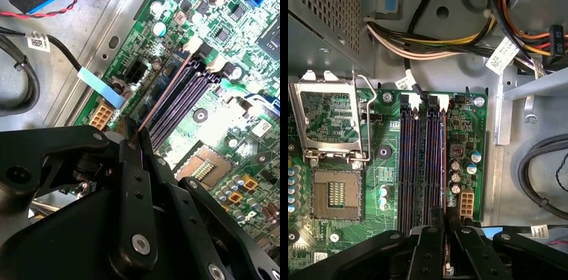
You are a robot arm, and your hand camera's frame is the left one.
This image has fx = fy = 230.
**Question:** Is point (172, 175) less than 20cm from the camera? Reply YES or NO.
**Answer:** YES

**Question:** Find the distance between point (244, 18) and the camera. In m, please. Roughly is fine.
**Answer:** 0.16m

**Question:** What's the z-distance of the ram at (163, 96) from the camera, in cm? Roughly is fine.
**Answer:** 17cm

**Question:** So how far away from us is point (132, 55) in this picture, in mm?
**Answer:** 159mm

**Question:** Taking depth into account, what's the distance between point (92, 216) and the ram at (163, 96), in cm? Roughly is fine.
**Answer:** 11cm

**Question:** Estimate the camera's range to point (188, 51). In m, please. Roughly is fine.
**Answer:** 0.15m

